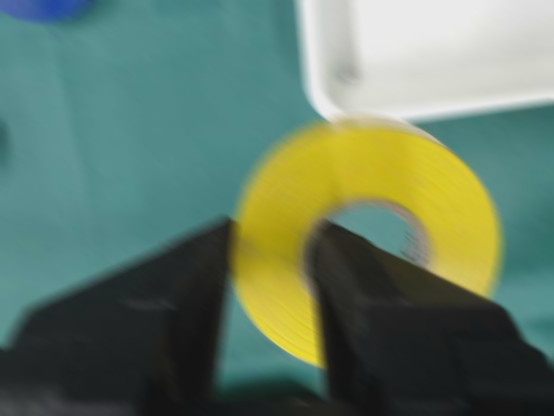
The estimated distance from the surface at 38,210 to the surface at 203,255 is 0.31 m.
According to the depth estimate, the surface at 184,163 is 0.39 m from the camera.
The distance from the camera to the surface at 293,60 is 0.37 m.
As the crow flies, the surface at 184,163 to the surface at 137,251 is 0.08 m.
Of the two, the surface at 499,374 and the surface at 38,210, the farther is the surface at 38,210.
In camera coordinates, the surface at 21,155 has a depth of 0.37 m.
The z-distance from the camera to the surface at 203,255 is 0.12 m.
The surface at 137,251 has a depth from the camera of 0.41 m.
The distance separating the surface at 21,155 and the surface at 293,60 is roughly 0.19 m.
